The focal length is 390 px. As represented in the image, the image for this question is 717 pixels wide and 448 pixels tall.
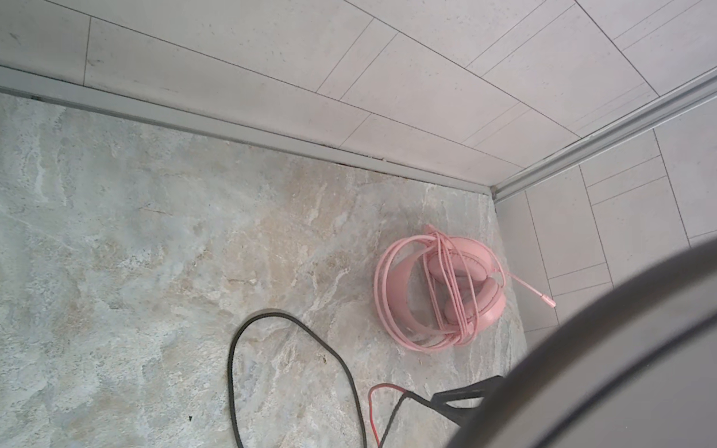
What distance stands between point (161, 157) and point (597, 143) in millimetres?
769

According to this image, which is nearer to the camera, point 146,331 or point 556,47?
point 146,331

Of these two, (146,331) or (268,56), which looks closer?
(146,331)

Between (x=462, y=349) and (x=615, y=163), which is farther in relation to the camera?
(x=615, y=163)

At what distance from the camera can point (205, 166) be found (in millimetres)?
479

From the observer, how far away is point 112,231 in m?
0.393

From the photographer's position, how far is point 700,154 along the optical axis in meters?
0.660

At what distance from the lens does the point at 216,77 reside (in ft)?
1.578

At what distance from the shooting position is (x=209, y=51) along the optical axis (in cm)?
44.7

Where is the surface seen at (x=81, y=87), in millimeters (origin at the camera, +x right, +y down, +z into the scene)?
(-286, -127, 439)

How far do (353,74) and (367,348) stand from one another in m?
0.338

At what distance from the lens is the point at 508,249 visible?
0.928 meters

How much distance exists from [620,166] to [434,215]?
0.379 m

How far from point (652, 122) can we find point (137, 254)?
0.843 meters

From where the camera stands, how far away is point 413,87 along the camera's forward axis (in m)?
0.563

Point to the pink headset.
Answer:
[438,293]

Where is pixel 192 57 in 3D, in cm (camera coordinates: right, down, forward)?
(-17.5, -16.0, 44.9)

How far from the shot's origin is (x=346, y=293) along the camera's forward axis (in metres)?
0.539
